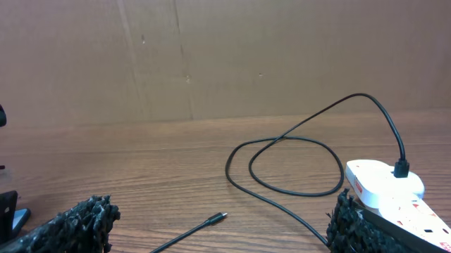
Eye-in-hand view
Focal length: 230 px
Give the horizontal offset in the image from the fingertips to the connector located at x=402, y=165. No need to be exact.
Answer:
Right 9 in
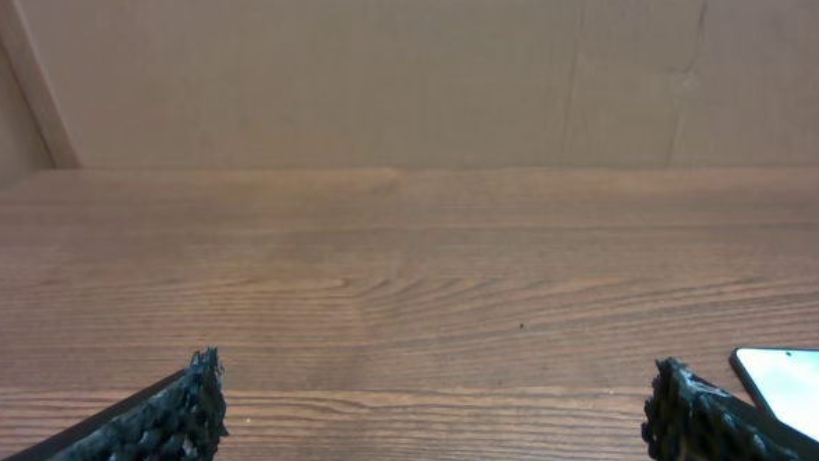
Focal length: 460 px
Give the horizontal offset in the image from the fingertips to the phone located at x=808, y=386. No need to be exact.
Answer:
Right 9 in
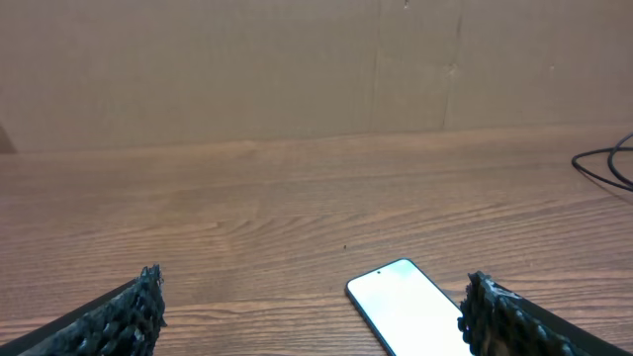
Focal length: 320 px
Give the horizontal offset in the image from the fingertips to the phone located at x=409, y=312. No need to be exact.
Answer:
Right 3 in
